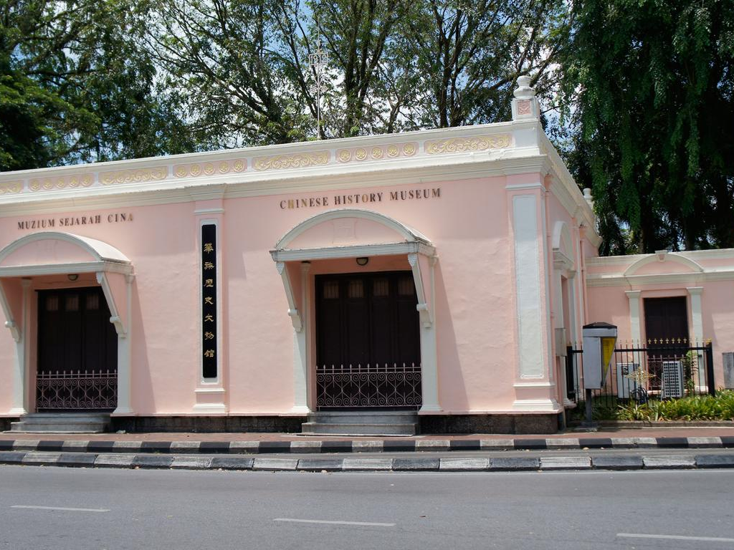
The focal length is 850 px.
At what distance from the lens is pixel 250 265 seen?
15462 mm

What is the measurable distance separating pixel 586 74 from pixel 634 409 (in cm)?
936

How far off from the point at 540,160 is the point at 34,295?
10.2 m

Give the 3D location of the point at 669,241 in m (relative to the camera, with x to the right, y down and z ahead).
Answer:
(9.34, -1.03, 26.49)

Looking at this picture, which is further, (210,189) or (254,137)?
(254,137)

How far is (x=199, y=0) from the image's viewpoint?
92.5 ft

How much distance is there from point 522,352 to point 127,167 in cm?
826

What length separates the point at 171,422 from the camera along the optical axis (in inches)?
611

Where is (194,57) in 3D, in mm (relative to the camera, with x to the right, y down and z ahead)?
(-5737, -7239, 28138)

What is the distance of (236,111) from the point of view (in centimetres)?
2761

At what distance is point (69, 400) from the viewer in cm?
1654

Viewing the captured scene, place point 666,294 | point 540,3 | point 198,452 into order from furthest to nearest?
point 540,3 > point 666,294 > point 198,452

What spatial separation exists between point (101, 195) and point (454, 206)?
681 centimetres

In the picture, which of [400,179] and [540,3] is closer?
[400,179]

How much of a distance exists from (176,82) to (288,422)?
1649 cm

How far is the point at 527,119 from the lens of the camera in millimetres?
14373

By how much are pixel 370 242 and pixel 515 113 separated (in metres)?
3.33

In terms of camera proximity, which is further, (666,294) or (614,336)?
(666,294)

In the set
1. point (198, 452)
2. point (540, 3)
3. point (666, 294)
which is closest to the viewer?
point (198, 452)

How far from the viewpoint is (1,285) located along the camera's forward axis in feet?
52.9

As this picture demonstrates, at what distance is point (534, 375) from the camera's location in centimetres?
1387

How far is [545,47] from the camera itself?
26.7 metres

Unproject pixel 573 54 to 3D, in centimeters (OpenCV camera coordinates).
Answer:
(515, -551, 2128)
